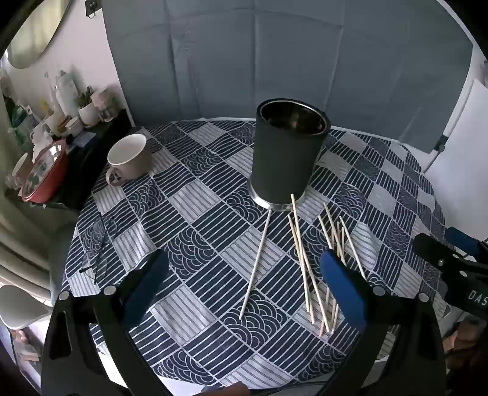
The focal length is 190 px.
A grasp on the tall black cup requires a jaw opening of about 9.4 centimeters.
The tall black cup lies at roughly 29.1 centimeters from the camera.
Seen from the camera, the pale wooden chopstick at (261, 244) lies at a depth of 29.7 centimeters.
